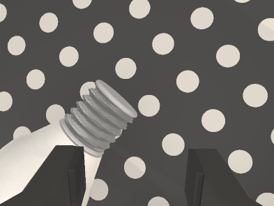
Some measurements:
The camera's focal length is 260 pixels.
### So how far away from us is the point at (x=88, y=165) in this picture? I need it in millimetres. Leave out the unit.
115

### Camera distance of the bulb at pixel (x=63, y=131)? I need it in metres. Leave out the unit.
0.113

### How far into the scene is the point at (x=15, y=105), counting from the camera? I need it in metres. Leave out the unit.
0.156

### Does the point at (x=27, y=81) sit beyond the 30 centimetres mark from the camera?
No.

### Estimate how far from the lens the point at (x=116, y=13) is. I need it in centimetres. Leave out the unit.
14.8

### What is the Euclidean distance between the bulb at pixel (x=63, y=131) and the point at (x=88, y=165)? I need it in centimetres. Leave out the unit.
1.8

